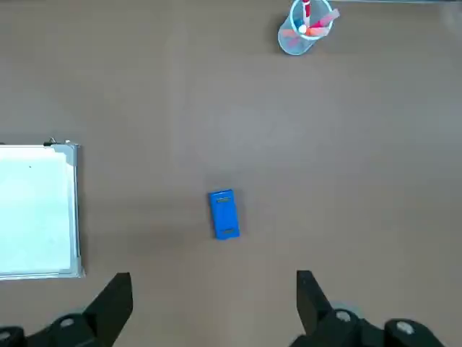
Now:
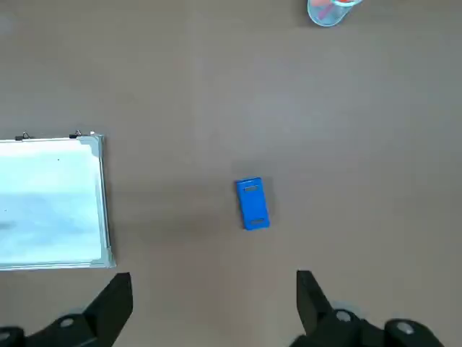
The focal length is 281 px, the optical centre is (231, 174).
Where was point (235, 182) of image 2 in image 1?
[208, 194]
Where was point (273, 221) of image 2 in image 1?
[243, 231]
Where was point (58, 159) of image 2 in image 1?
[30, 166]
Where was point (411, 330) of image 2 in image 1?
on the gripper
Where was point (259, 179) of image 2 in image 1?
[231, 191]
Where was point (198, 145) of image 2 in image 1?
[174, 158]
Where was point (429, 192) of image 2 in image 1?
[382, 206]
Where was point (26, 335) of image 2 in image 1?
on the gripper
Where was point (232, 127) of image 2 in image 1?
[207, 142]
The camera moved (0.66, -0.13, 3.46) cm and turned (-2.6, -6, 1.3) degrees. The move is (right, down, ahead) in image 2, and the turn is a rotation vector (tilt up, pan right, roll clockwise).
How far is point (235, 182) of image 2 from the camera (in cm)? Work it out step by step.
Same point in image 1: (208, 194)
Lens distortion: small
Corrected for the turn = (208, 194) rotated by (2.6, 6, -1.3) degrees = (238, 181)
Shift in x = 238 − 235 = 3 px, too small to triangulate
Depth by eye ≈ 62.1 cm
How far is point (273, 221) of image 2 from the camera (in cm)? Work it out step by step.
Same point in image 1: (243, 231)
Lens distortion: small
Corrected for the turn = (243, 231) rotated by (2.6, 6, -1.3) degrees = (274, 218)
Shift in y = 218 − 221 = -3 px, too small to triangulate
Depth by eye ≈ 63.0 cm
